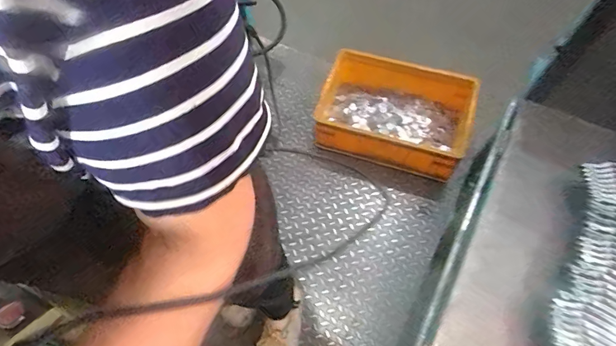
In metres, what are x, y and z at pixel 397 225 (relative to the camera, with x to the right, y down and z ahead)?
(0.292, 0.170, 1.249)

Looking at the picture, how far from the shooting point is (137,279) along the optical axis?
0.823ft

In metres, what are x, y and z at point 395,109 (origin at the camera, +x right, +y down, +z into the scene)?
(0.306, -0.224, 1.342)

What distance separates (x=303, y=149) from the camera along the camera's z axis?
136.0 centimetres

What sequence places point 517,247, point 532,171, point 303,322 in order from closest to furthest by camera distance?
1. point 517,247
2. point 532,171
3. point 303,322

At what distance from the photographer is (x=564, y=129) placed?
44.36 inches

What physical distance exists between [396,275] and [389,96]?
0.625m

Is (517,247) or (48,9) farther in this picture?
(517,247)

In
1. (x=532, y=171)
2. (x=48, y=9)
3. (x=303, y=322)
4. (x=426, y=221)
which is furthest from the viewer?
(x=426, y=221)

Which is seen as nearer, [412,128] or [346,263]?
[346,263]

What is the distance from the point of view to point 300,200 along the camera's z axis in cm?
128.0

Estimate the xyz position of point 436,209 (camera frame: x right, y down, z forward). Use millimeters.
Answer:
(417, 119, 1246)

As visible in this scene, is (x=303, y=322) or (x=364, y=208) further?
(x=364, y=208)

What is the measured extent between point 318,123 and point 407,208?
414 millimetres

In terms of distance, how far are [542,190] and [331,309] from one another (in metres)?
0.651

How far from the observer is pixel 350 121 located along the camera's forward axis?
1371mm

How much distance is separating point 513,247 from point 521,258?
0.029 metres

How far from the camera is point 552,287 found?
2.552ft

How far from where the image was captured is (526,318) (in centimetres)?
78.7

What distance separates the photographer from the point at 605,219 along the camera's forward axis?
81.4cm

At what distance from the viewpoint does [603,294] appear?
0.738m

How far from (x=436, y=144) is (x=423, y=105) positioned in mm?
185

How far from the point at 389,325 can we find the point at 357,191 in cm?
42.8
